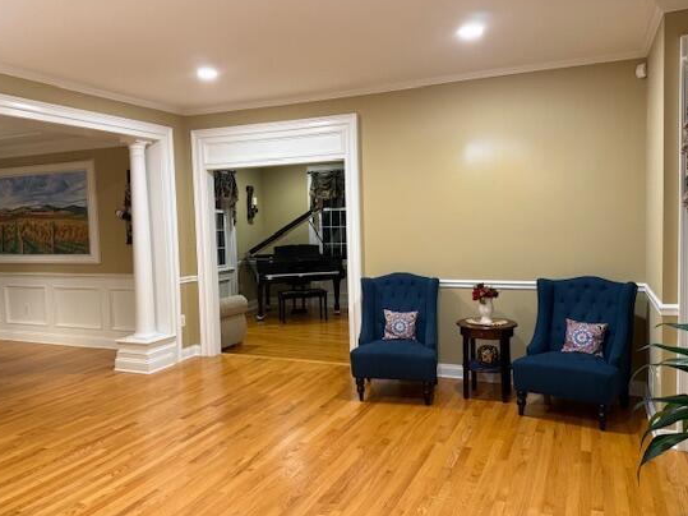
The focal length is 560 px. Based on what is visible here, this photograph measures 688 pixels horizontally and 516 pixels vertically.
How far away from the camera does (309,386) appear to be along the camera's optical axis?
487 cm

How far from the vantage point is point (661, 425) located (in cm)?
232

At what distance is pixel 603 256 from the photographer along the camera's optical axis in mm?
4457

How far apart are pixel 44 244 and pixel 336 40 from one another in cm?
501

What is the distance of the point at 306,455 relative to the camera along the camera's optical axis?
3423 mm

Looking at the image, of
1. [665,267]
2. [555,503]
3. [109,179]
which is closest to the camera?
[555,503]

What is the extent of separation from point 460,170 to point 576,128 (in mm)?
955

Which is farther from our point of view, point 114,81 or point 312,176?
point 312,176

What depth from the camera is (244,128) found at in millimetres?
5652

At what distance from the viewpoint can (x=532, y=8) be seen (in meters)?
3.30

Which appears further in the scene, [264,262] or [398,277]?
[264,262]

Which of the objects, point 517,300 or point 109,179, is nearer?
point 517,300

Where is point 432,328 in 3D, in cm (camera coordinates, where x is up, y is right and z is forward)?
(-57, 70, 454)

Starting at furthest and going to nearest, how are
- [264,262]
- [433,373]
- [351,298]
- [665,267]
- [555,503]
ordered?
[264,262], [351,298], [433,373], [665,267], [555,503]

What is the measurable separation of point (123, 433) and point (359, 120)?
10.7 feet

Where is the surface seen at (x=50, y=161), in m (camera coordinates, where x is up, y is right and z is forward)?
(1.17, -3.55, 6.71)

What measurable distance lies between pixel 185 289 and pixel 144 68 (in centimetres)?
249

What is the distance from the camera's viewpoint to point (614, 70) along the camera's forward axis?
171 inches

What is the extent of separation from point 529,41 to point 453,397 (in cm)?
269

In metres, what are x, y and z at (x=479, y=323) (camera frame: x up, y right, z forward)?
(-0.51, 1.05, 4.42)

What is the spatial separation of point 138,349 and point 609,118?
4615mm

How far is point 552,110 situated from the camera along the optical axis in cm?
453

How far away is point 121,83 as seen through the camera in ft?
15.3
